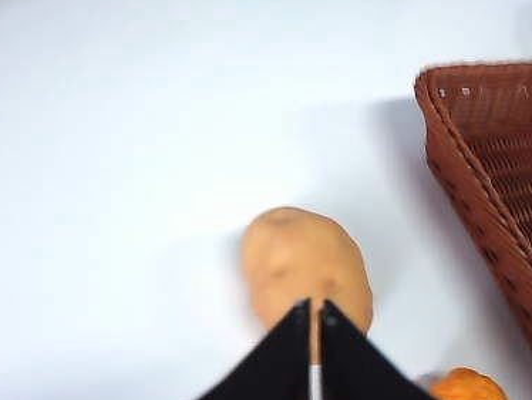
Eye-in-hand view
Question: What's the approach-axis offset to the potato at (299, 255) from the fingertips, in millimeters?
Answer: around 185 millimeters

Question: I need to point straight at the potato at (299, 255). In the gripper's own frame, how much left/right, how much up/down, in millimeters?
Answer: left: 8 millimeters, then down: 76 millimeters

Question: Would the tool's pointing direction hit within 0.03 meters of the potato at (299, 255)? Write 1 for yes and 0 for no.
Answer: 0

